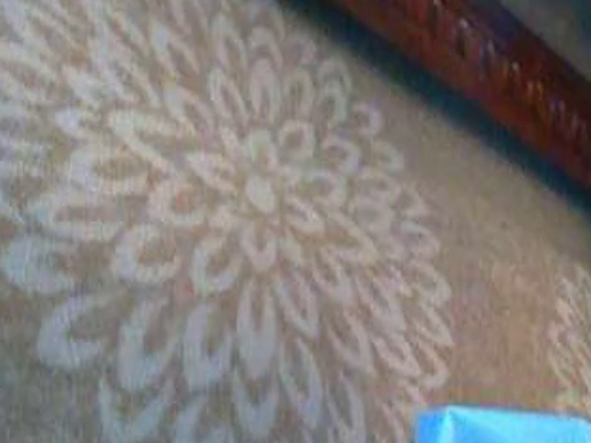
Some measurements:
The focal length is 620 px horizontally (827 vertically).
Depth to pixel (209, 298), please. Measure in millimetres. 497
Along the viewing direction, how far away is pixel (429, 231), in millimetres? 688
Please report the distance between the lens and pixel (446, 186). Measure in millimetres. 750
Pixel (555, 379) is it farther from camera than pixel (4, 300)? Yes.
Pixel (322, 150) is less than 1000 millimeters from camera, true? Yes.
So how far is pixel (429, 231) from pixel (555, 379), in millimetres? 207
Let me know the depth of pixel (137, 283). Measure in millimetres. 471
